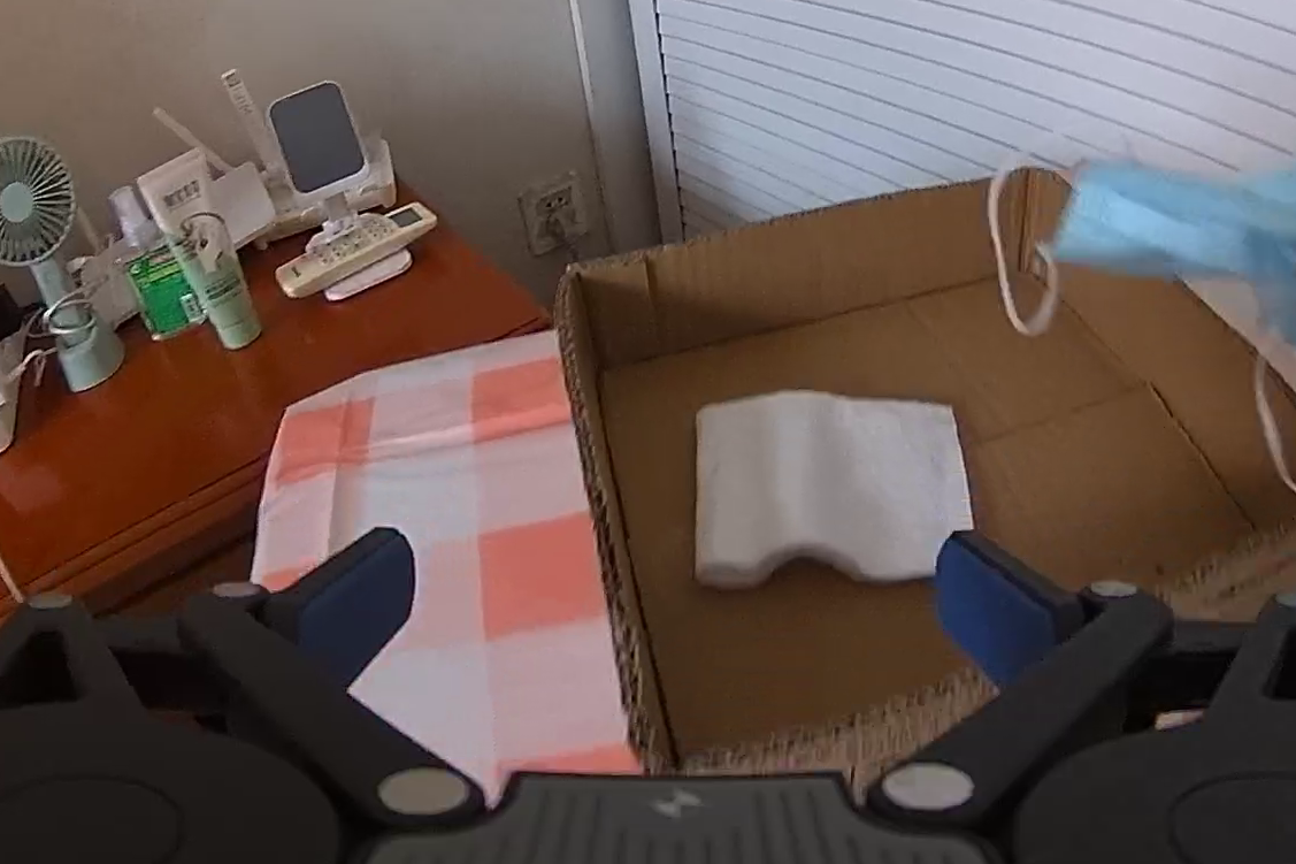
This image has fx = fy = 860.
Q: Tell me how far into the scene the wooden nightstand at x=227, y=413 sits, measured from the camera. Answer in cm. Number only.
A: 54
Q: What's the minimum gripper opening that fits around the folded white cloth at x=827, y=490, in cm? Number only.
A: 11
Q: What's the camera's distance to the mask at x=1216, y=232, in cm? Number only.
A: 18
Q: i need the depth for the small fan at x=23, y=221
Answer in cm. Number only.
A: 52
